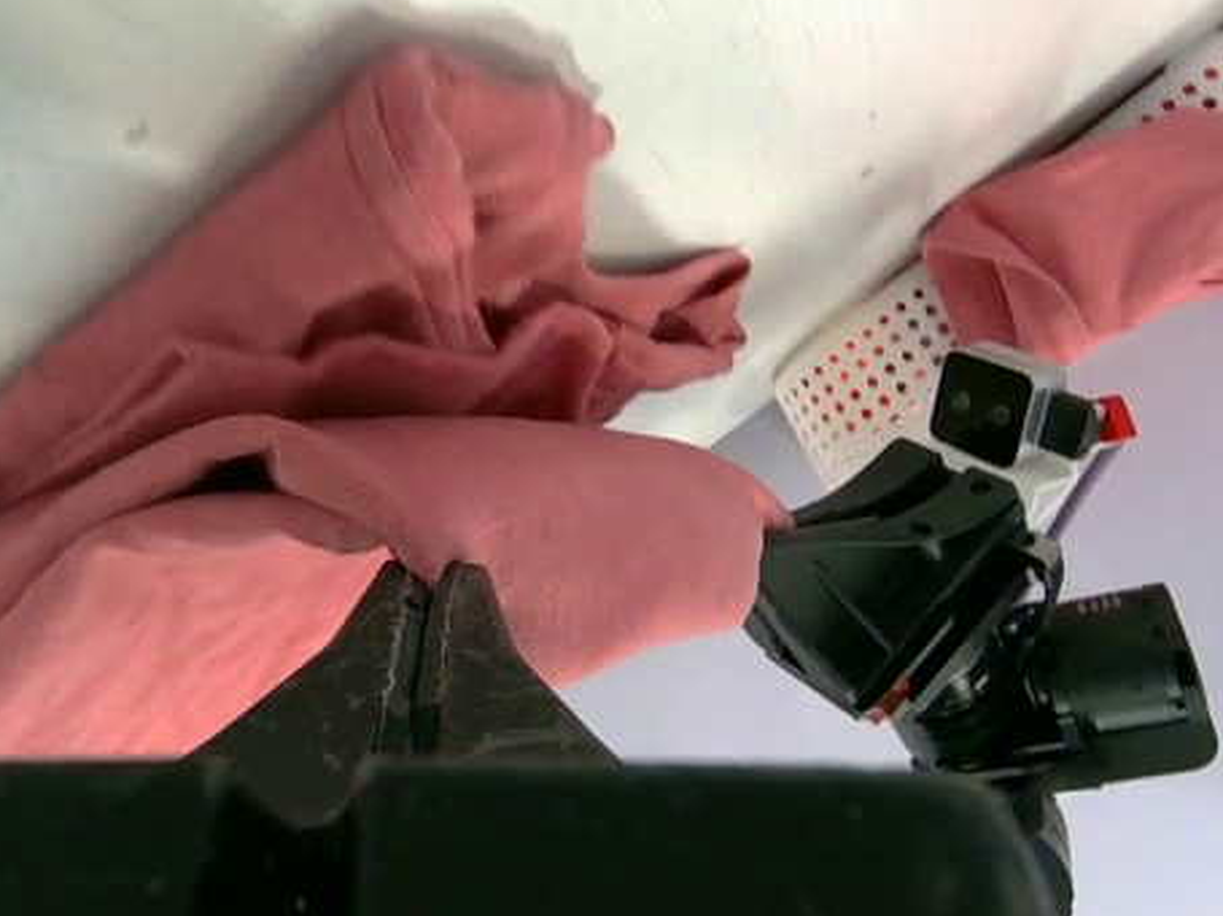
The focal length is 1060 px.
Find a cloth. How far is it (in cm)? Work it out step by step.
Pixel: (1054, 257)
Endpoints: (1107, 137), (1177, 304)
Span in pixels = sqrt((1177 - 1107)^2 + (304 - 137)^2) = 181 px
True span: about 8.8 cm
Distance from the camera = focal length * true span / span in pixels = 1060 * 8.8 / 181 = 51.5 cm
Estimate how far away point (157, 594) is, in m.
0.172
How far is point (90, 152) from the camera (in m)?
0.130
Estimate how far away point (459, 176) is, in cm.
15.2
